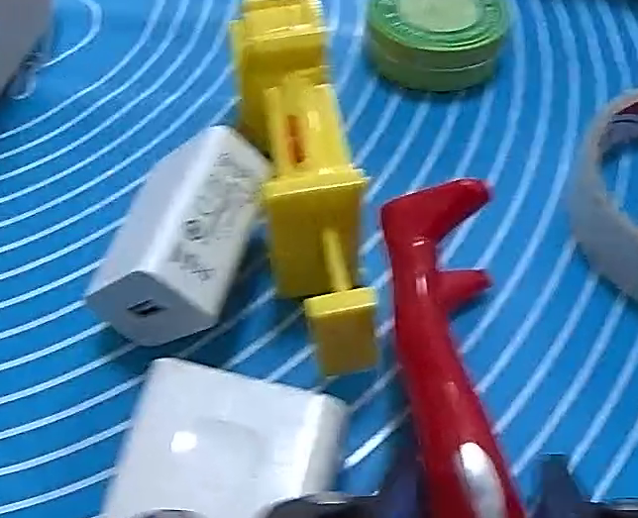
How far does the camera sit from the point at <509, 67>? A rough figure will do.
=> Roughly 25 cm
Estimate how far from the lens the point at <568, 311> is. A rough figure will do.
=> Roughly 19 cm
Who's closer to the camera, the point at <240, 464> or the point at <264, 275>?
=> The point at <240, 464>
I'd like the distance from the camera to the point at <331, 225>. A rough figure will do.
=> Roughly 17 cm
